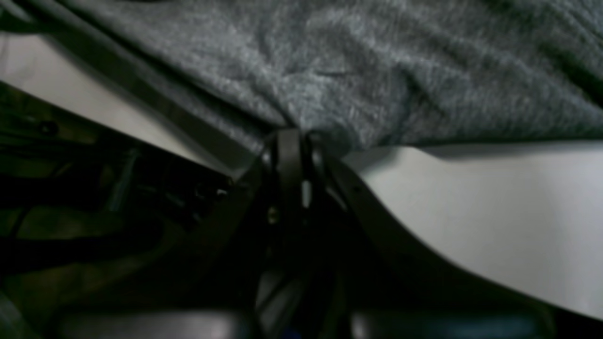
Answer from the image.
Give the depth of the spot at pixel (x=492, y=242) relative to the camera. [meters]

0.136

I'd like the distance from the camera to the spot at pixel (x=124, y=111). [meters]

0.179

Where along the depth axis is the spot at pixel (x=492, y=73), counting from the camera (meters)?

0.129

